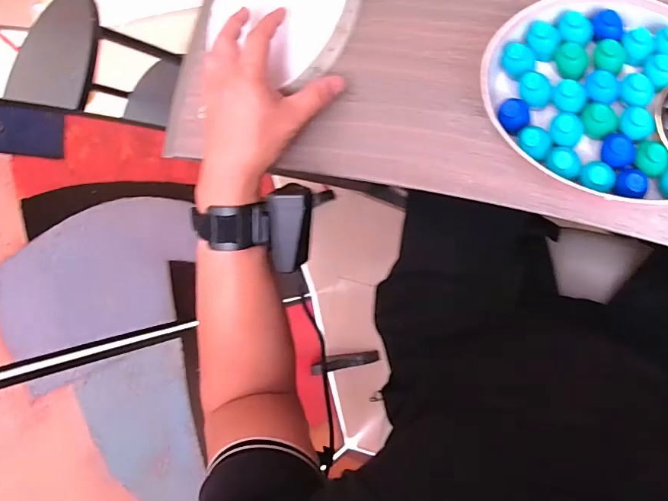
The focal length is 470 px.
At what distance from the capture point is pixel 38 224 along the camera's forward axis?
572 millimetres

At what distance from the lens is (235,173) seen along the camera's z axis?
36.5cm

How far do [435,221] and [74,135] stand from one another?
601 millimetres

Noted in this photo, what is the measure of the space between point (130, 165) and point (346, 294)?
606mm

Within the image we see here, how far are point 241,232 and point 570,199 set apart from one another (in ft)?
0.84

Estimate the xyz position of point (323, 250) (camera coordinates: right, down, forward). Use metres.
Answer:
(-0.027, 0.000, 1.170)

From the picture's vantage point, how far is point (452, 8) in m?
0.36

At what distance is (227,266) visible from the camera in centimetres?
38.1

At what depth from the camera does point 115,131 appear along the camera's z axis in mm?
768

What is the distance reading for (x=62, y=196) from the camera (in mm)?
630

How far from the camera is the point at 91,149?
70.5cm

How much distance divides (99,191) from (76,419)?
346mm

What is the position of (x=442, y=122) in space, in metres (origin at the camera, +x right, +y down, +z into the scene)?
(0.084, -0.105, 0.364)

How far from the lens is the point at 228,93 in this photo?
36.2cm

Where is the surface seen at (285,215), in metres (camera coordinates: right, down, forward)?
(-0.038, -0.027, 0.367)

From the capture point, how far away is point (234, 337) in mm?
382
